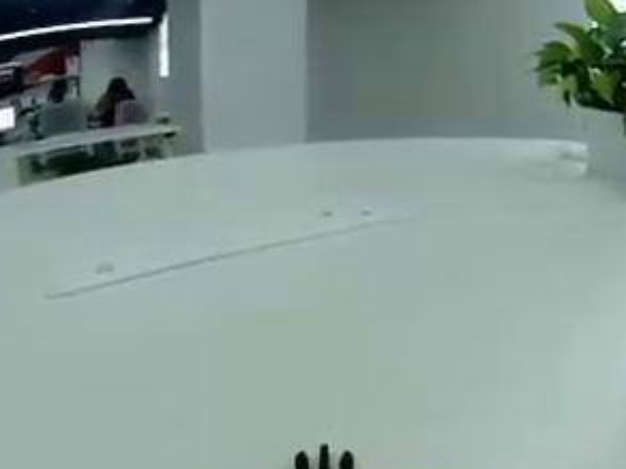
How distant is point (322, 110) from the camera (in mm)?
3788

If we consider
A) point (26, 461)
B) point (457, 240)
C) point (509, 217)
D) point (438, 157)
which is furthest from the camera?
point (438, 157)

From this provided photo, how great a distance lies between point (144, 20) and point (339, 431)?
223.19 inches

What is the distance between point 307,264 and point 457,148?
67.2cm

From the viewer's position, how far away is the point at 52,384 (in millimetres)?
163

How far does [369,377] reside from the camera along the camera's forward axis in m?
0.176

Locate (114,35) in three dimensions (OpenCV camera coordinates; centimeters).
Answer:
(-230.6, -240.2, 465.5)

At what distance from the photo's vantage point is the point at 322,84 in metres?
3.729

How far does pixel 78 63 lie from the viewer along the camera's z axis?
453.8 centimetres

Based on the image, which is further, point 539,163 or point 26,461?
point 539,163

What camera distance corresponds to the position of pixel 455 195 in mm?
485

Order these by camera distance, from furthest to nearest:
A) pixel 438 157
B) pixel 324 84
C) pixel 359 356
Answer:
pixel 324 84 → pixel 438 157 → pixel 359 356

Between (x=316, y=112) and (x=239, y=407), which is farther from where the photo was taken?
(x=316, y=112)

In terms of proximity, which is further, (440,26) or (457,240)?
(440,26)

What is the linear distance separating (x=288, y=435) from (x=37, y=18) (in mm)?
5614

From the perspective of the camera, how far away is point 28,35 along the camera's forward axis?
4.160m

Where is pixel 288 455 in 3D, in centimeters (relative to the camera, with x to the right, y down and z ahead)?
(-0.8, 7.0, 13.4)

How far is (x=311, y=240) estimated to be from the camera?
33.5 centimetres

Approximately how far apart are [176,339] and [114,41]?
552.3 centimetres

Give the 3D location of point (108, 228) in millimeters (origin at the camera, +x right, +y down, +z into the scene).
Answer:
(-170, -8, 352)

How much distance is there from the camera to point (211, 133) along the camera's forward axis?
2.777 metres

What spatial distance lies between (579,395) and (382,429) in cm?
8.8

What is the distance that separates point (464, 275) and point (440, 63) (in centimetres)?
277.5
